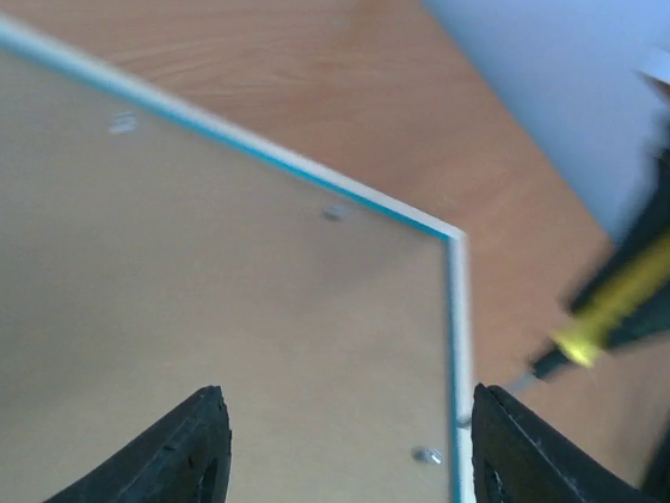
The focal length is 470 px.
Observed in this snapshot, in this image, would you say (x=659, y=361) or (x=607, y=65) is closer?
(x=659, y=361)

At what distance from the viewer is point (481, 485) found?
9.2cm

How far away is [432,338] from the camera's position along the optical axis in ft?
1.25

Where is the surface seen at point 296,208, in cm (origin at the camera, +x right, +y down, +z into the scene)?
(-3.1, -3.5, 38.4)

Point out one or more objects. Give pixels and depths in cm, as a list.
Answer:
- board (180,269): 31.0 cm

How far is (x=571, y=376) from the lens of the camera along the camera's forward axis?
0.45m

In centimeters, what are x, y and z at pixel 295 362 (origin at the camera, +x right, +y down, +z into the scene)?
(-2.6, 7.4, 31.3)

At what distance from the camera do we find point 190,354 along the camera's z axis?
11.18 inches

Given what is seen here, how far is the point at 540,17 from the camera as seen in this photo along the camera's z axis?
0.63 meters

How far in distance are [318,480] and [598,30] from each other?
632 millimetres

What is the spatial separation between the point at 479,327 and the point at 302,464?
21.1 cm

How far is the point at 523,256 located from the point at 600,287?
0.31 meters

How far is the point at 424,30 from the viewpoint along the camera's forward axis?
65.9 cm

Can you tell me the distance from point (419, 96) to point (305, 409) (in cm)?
41.0

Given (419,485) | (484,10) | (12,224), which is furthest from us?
(484,10)

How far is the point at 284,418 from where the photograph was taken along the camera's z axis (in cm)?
29.1

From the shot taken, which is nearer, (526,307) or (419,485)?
(419,485)

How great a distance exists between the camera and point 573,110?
640 millimetres
